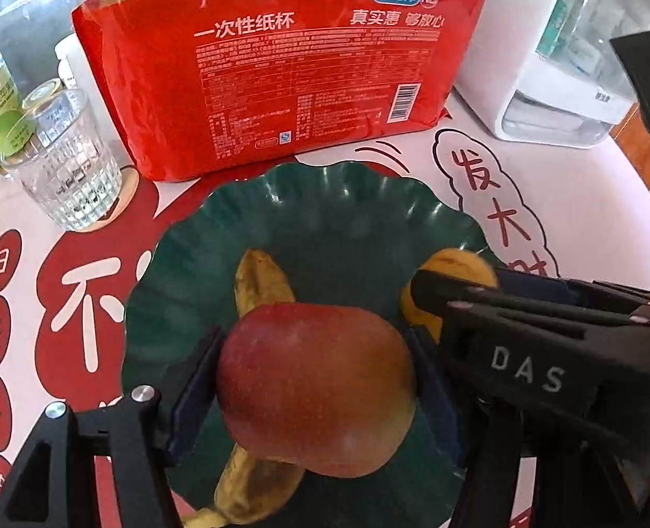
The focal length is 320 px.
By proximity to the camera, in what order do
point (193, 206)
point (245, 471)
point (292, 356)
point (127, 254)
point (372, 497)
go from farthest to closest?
1. point (193, 206)
2. point (127, 254)
3. point (372, 497)
4. point (245, 471)
5. point (292, 356)

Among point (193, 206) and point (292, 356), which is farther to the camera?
point (193, 206)

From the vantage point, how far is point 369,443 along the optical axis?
0.280 feet

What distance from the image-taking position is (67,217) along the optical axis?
0.191 m

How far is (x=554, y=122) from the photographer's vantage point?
276 mm

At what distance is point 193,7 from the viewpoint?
0.360 ft

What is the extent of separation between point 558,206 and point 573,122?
0.131m

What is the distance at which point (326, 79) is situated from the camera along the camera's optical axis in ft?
0.606

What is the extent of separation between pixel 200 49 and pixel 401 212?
0.522 ft

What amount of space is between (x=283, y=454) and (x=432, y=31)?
249 millimetres

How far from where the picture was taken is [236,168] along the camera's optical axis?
0.771 ft

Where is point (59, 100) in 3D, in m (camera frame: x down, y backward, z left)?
(-0.152, -0.197, 0.251)

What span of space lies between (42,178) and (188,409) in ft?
0.641

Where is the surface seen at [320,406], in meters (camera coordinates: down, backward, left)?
(0.038, -0.080, 0.001)

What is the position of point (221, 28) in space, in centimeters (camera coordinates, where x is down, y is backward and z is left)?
(-12.0, -12.7, 5.2)

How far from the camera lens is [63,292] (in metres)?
0.178

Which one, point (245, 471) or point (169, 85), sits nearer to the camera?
point (245, 471)

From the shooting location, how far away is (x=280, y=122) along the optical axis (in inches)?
8.06

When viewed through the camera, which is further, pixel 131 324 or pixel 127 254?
pixel 127 254

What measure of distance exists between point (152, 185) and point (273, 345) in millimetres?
206

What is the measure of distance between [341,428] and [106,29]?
0.650 feet

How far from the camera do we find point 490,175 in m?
0.266

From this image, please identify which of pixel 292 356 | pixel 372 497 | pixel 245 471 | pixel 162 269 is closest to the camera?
pixel 292 356
